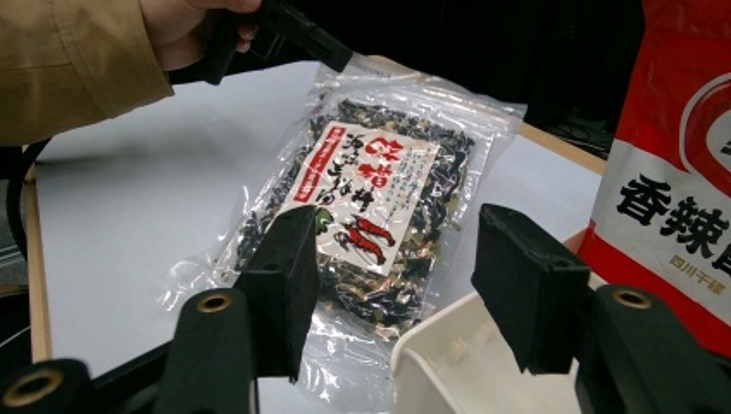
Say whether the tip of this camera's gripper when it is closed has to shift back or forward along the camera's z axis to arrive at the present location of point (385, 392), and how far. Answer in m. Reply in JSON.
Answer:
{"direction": "forward", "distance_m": 0.107}

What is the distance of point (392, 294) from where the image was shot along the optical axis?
25.8cm

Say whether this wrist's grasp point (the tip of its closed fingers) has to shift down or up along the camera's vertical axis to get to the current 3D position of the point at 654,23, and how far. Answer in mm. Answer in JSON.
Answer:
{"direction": "up", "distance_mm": 102}

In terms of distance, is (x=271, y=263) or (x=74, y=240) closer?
(x=271, y=263)

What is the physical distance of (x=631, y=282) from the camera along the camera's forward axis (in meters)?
0.227

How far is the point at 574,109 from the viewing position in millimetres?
2096

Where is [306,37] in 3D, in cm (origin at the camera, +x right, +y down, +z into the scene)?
(-5.3, -15.1, 33.3)

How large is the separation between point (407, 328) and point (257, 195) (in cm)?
19.2

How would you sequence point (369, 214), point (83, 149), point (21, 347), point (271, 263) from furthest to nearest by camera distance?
1. point (83, 149)
2. point (21, 347)
3. point (369, 214)
4. point (271, 263)

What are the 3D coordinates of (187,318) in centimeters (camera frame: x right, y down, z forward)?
(-2.9, 1.8, 6.2)

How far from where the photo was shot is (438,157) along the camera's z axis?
320 mm

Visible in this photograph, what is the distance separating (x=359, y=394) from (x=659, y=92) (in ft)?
0.777

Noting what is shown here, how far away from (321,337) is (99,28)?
11.94 inches

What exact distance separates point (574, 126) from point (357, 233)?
210.0 cm

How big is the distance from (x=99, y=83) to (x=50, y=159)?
14.5cm

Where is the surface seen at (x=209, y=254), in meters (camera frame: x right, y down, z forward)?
(-0.126, 0.039, 0.303)

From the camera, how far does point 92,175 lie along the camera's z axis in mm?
380

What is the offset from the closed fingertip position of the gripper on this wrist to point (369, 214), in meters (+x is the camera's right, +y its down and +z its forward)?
(-0.005, 0.000, 0.183)

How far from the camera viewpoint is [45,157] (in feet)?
1.313

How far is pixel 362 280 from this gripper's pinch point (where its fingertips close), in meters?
0.160

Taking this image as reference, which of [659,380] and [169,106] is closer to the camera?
[659,380]

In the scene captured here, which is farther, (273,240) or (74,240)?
(74,240)

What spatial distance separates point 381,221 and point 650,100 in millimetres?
183

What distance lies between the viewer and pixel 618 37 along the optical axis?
1727 mm

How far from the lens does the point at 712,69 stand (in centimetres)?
17.4

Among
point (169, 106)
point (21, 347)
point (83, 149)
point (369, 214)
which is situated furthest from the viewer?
point (169, 106)

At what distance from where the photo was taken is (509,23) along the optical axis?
4.735 ft
